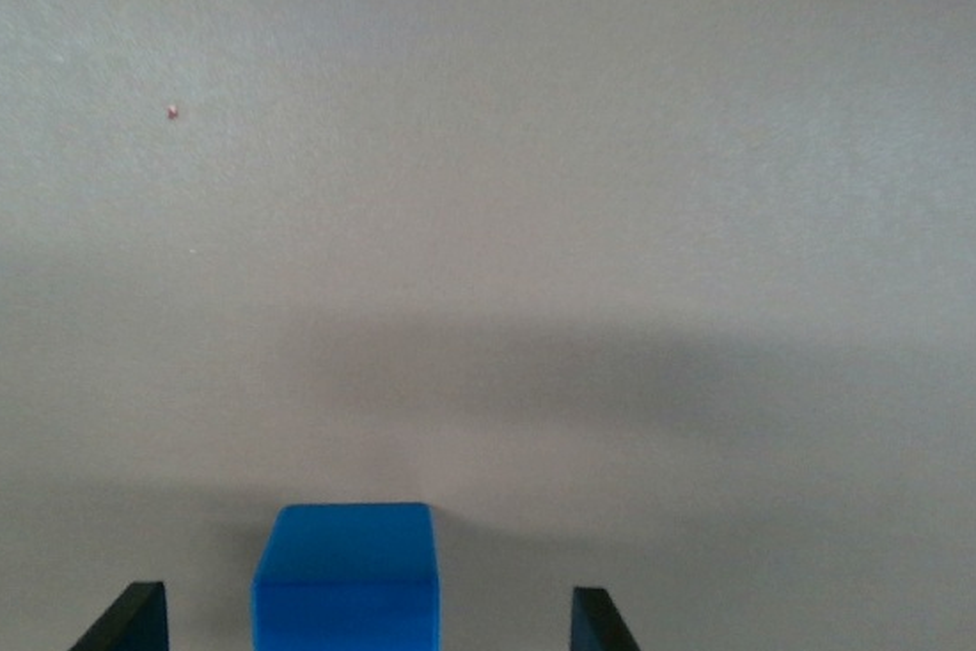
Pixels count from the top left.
The up/down offset of the blue cube from the tool axis, in the gripper frame, is 1 centimeter down.
